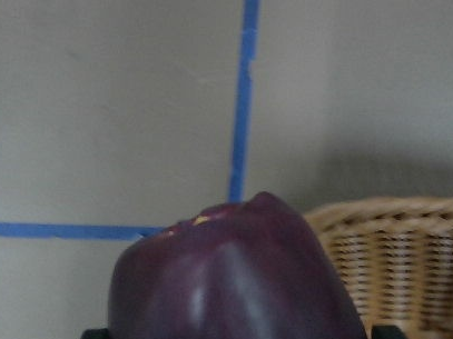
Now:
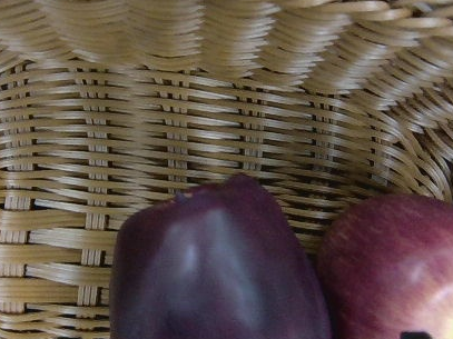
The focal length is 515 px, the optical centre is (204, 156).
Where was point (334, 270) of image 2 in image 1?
out of view
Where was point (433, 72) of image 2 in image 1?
out of view
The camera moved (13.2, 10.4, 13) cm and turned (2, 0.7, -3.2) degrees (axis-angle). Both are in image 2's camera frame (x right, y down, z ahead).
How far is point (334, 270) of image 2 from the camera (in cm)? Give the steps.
In image 1: out of view, so can't triangulate
Estimated depth ≈ 19.7 cm
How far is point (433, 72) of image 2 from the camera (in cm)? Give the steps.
In image 1: out of view, so can't triangulate
Estimated depth ≈ 18.4 cm
